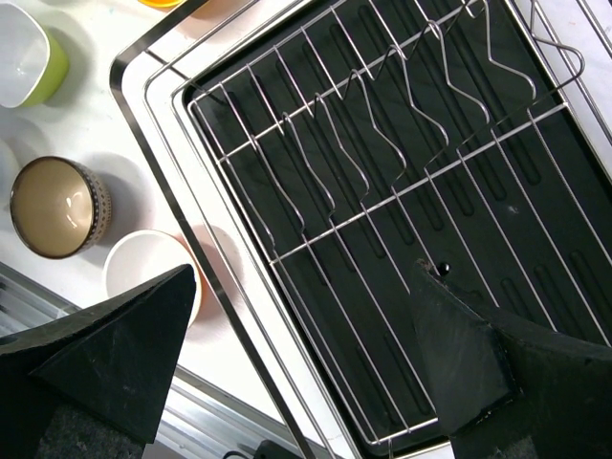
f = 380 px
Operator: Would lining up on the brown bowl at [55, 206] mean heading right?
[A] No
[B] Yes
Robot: A
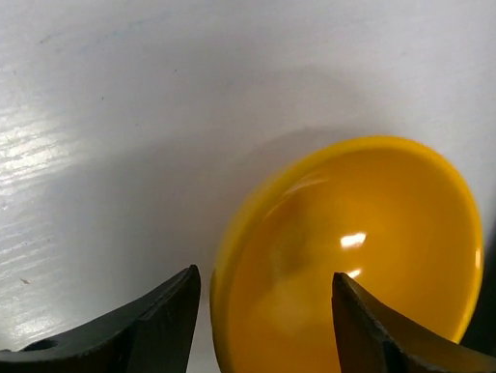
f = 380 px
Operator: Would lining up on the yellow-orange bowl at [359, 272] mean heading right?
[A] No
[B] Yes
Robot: B
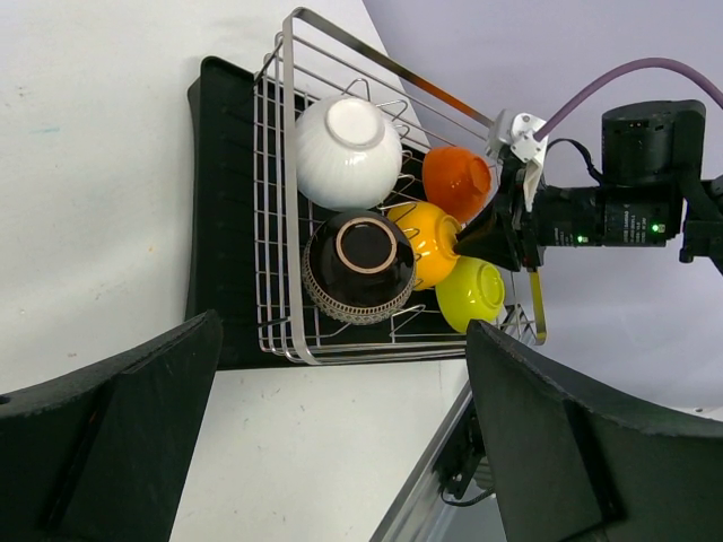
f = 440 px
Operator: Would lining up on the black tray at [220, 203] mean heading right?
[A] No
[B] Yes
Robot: A
